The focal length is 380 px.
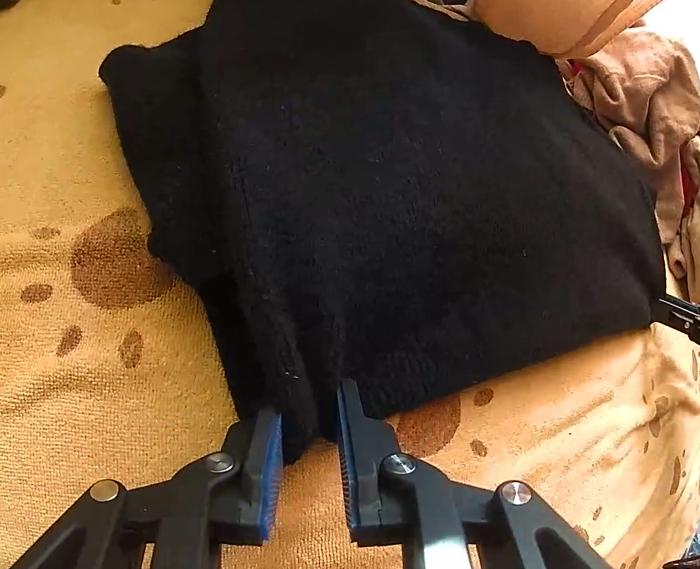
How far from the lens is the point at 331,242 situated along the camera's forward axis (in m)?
0.140

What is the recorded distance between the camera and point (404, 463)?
7.6cm

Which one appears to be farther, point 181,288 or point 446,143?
point 446,143

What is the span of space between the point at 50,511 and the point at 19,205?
0.386 feet

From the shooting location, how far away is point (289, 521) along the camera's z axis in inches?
4.41

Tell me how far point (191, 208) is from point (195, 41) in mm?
107

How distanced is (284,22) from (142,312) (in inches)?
6.97

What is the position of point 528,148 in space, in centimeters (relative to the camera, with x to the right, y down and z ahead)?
(12.4, -9.2, 22.5)

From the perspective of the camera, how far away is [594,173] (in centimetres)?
26.2

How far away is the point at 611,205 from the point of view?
0.255 m

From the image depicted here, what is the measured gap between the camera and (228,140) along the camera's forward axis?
0.424 ft

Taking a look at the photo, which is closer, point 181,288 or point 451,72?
point 181,288

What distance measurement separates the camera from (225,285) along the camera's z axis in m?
0.124

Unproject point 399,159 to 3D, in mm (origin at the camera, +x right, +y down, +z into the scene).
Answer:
(25, -59, 171)

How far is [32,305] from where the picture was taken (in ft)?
0.323

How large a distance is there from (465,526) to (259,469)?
0.152ft

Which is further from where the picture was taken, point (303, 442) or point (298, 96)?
point (298, 96)
